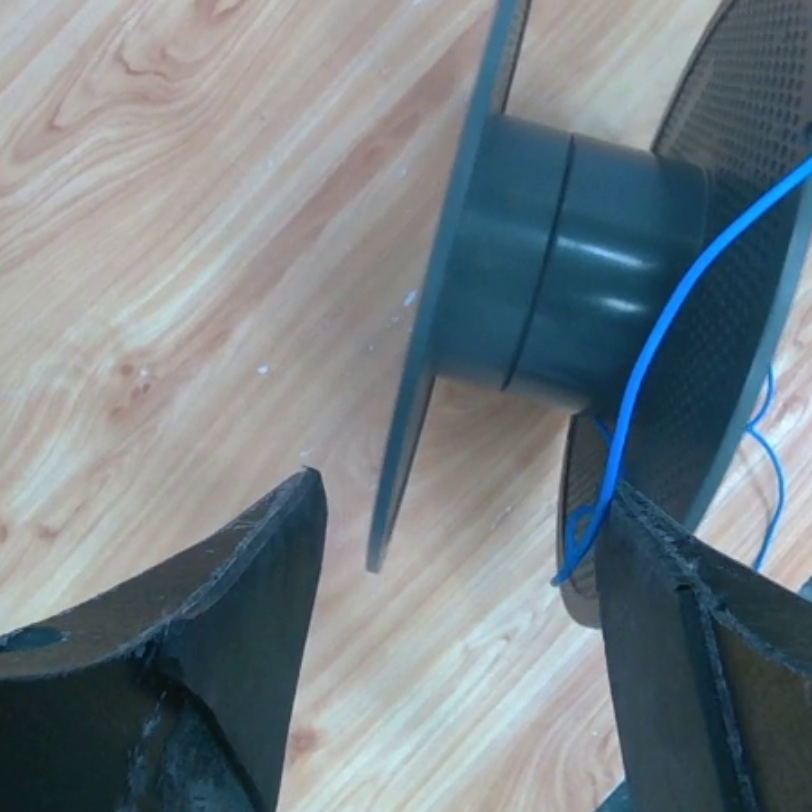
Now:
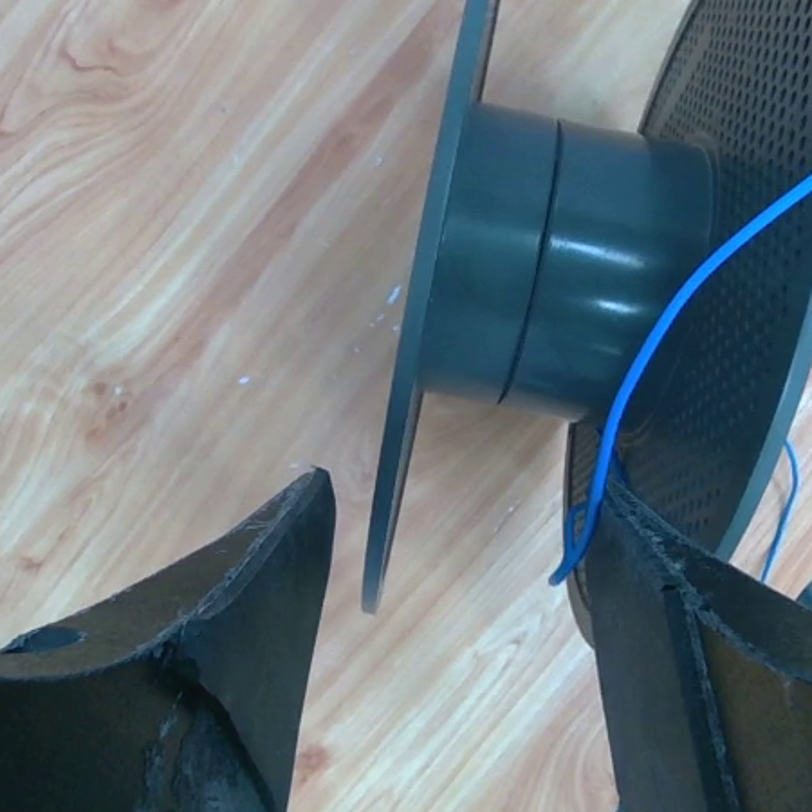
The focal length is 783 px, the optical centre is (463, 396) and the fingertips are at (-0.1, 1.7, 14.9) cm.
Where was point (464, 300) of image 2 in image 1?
[474, 285]
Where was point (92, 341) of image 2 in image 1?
[123, 325]
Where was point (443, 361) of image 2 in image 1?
[452, 343]
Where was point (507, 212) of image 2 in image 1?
[519, 211]
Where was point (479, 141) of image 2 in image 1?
[497, 146]
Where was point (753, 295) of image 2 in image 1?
[735, 286]
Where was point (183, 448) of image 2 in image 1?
[200, 431]
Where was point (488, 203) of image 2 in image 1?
[502, 202]
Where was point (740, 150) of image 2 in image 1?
[733, 164]
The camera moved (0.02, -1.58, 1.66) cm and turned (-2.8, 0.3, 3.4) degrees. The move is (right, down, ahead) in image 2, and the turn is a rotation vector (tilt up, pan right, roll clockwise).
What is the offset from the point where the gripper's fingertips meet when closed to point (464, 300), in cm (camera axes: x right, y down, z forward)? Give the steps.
In image 1: (474, 285)
Lens distortion: small
With the camera's turn undone = (474, 285) rotated by (2.8, -0.3, -3.4) degrees = (462, 245)
Disparity in y = 245 - 300 = -55 px
Pixels from centre = 245 - 396 = -151 px
Depth = (focal length · move down - pixels from centre · move ahead) / disparity = (783 · (-1.58) - (-151) · 1.66) / (-55) = (-1237.14 - (-250.66)) / (-55) = -986.48 / (-55) = 17.9 cm
Right of the camera = (x - centre x) · depth / focal length = (464 - 463) · 17.9 / 783 = 0.0 cm
Down from the camera = (y - centre y) · depth / focal length = (300 - 396) · 17.9 / 783 = -2.2 cm
Offset = (right, down, depth) - fingertips = (0.0, -2.2, 17.9) - (-0.1, 1.7, 14.9) = (0.1, -3.9, 3.0) cm
Is that point where the fingertips would close? no
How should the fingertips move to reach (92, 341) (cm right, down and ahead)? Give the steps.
In image 1: (123, 325)
Lens distortion: small
With the camera's turn undone = (123, 325) rotated by (2.8, -0.3, -3.4) degrees = (112, 307)
Disparity in y = 307 - 341 = -34 px
Pixels from centre = 307 - 396 = -89 px
Depth = (focal length · move down - pixels from centre · move ahead) / disparity = (783 · (-1.58) - (-89) · 1.66) / (-34) = (-1237.14 - (-147.74)) / (-34) = -1089.4 / (-34) = 32.0 cm
Right of the camera = (x - centre x) · depth / focal length = (92 - 463) · 32.0 / 783 = -15.2 cm
Down from the camera = (y - centre y) · depth / focal length = (341 - 396) · 32.0 / 783 = -2.2 cm
Offset = (right, down, depth) - fingertips = (-15.2, -2.2, 32.0) - (-0.1, 1.7, 14.9) = (-15.1, -3.9, 17.1) cm
Is that point where the fingertips would close? no
